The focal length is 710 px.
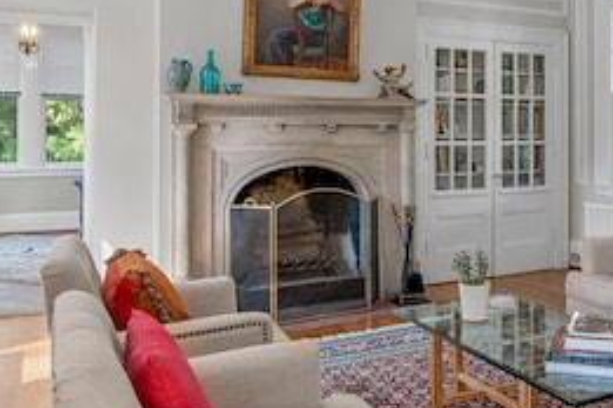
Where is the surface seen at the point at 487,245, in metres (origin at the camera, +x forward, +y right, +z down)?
(5.71, 1.51, 0.34)

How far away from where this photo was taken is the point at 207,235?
474cm

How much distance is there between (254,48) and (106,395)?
12.0 ft

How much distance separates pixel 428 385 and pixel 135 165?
247 cm

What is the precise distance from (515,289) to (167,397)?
163 inches

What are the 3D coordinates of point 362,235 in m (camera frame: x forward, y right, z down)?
(5.04, 0.42, 0.22)

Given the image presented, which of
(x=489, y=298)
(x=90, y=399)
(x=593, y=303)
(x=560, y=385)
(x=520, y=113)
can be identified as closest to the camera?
(x=90, y=399)

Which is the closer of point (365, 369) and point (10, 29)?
point (365, 369)

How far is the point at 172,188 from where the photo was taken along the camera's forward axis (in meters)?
4.73

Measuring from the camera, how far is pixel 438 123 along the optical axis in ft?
18.0

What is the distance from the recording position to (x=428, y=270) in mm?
5573

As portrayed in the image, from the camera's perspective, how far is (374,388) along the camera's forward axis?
11.1ft

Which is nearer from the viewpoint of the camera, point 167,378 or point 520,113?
point 167,378

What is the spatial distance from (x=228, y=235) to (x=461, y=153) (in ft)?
6.65

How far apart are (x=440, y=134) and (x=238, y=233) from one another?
1.80m

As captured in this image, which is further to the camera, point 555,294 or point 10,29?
point 10,29

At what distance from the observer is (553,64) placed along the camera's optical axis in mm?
5815

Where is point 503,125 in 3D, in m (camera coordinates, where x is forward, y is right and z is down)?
(5.74, 1.67, -0.66)

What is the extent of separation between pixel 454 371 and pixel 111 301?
1.53m

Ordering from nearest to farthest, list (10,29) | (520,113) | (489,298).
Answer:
(489,298) < (520,113) < (10,29)

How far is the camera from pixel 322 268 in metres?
5.02

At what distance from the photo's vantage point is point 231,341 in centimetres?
265

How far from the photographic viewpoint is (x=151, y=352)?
1647 millimetres
